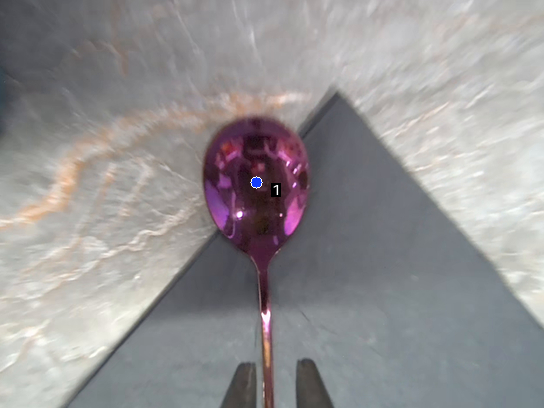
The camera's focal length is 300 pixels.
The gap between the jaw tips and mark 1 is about 61 millimetres.
